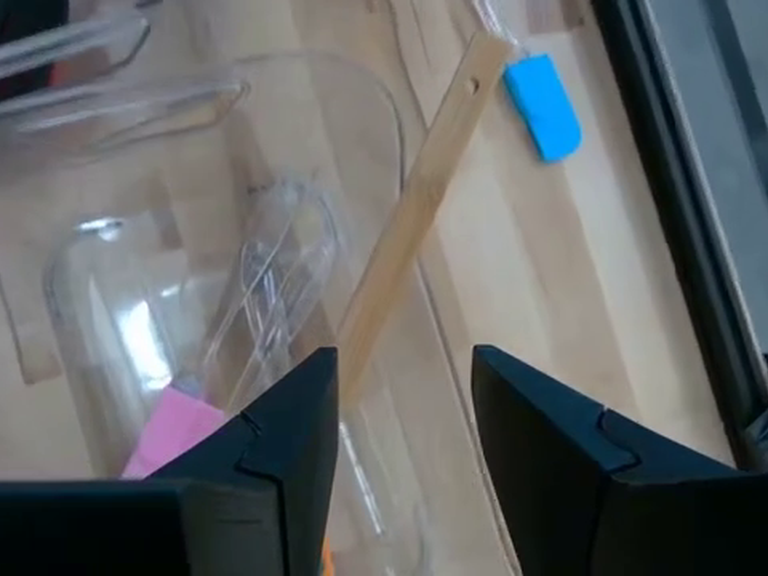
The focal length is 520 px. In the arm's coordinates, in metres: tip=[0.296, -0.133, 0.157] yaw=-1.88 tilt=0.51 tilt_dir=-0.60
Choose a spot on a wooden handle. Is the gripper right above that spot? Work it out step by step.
Wooden handle: at (480, 71)
Spot straight below the gripper: (355, 363)
Error right in the picture ≈ 0.037 m
Error up in the picture ≈ 0.099 m
Picture right, in the arm's axes = (cos(yaw), sin(yaw)) = (cos(-1.88), sin(-1.88)) = (-0.304, -0.953)
Picture up, in the arm's axes = (-sin(yaw), cos(yaw)) = (0.953, -0.304)
Move = error right · picture right + error up · picture up = 0.037 · (-0.304, -0.953) + 0.099 · (0.953, -0.304) = (0.083, -0.065) m
Goal = tip + move = (0.296, -0.133) + (0.083, -0.065) = (0.379, -0.198) m
Distance to move = √(0.083² + (-0.065)²) = 0.105 m
Lined up (within 0.02 m)? 0.105 ≥ 0.02, so no
